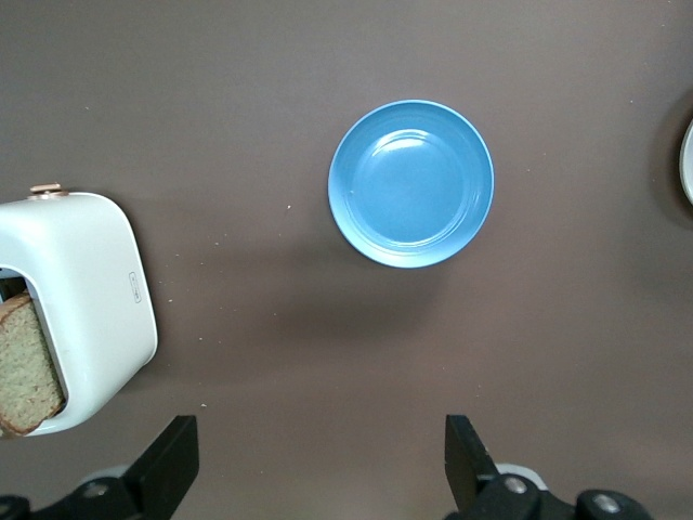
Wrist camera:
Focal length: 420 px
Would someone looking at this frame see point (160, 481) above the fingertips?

No.

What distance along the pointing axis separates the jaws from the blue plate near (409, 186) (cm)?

It's 36.7cm.

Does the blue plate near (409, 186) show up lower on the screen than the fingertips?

No.

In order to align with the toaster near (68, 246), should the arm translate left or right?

Left, no doubt.

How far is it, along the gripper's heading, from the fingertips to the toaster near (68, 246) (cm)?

Still 23.4cm.

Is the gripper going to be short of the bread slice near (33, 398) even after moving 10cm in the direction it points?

Yes.

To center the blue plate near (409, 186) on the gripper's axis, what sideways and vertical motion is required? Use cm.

To line the gripper up with the blue plate near (409, 186) in its own frame, it should move 8.3cm right and 12.6cm up.

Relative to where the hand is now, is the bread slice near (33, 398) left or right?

Pretty sure it's left.

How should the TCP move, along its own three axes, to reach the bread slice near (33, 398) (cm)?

The gripper should go 27.1cm left, 7.4cm down and 19.8cm forward.

